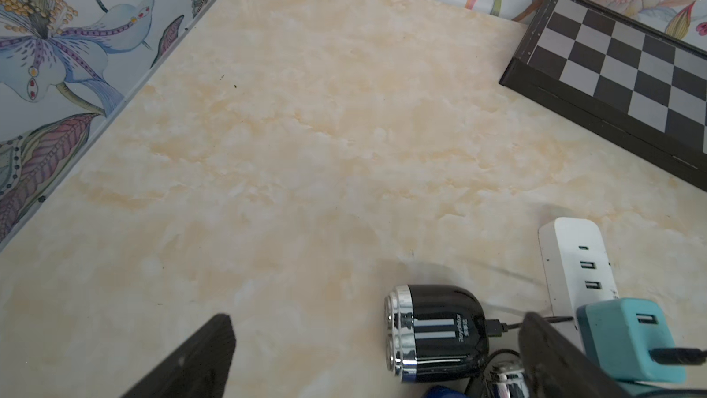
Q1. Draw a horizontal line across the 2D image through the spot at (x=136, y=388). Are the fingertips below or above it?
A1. above

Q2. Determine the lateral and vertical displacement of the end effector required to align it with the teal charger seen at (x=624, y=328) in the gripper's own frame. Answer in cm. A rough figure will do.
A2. 15cm right, then 7cm down

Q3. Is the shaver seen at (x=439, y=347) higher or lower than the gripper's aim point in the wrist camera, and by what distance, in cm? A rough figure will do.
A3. 10cm down

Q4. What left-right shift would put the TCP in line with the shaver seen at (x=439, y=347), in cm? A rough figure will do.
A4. 4cm right

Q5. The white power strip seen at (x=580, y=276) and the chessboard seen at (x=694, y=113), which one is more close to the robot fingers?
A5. the white power strip

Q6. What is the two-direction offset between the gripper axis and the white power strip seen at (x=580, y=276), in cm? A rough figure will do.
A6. 16cm right, then 9cm down

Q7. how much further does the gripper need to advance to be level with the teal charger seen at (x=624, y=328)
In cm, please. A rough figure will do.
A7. 5cm

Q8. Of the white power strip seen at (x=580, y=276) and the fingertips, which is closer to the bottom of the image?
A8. the fingertips

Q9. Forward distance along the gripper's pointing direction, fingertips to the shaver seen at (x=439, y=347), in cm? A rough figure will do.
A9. 6cm

